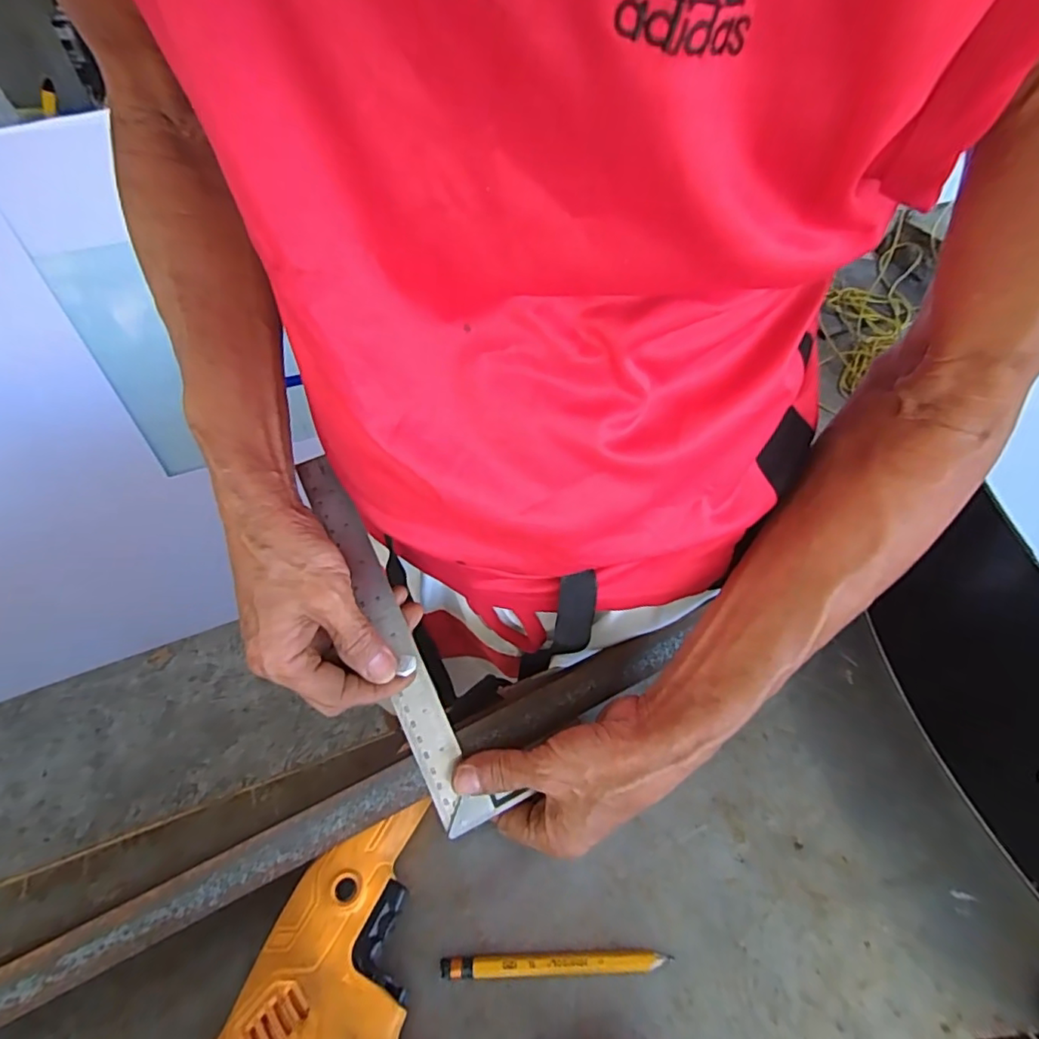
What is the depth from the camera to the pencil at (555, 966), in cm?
32.2
